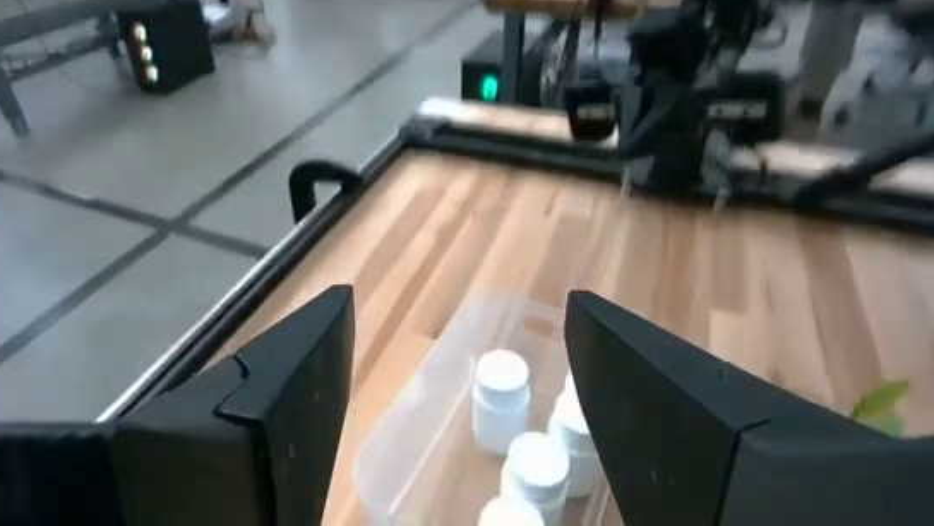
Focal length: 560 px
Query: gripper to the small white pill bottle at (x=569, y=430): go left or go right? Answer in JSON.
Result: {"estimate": "right"}
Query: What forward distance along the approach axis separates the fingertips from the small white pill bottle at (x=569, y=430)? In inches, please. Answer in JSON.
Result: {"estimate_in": 7.2}
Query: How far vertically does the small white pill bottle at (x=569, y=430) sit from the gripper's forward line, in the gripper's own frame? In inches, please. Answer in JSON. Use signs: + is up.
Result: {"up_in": -7.3}
